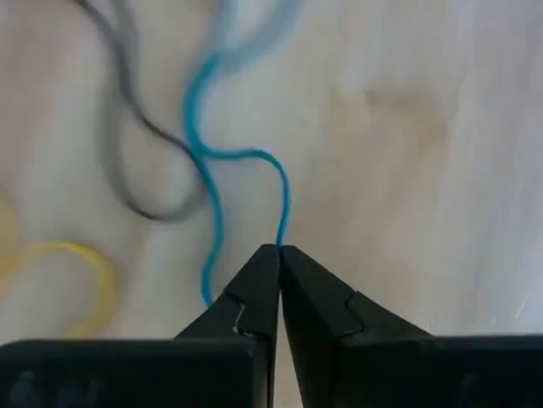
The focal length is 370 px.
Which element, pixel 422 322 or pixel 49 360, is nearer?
pixel 49 360

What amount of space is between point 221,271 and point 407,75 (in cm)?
9.4

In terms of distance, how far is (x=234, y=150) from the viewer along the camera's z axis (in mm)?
123

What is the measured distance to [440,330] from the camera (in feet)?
0.41

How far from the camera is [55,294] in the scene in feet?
0.37

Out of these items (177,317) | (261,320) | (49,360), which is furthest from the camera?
(177,317)

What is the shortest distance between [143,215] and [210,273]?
0.095 feet

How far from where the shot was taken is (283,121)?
12.6 centimetres

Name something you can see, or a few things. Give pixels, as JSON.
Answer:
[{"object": "teal rubber band", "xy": [214, 170]}]

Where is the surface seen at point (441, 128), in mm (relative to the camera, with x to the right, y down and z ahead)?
(59, -26, 131)

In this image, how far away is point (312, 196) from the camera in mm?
124

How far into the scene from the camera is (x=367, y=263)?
12.4 cm

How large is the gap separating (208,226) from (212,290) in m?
0.02

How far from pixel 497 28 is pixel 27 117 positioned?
168 millimetres

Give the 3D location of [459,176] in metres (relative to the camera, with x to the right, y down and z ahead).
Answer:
(0.065, -0.010, 0.130)

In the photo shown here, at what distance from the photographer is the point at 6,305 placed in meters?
0.11

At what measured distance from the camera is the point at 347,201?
125 mm

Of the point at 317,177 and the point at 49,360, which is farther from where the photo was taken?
the point at 317,177
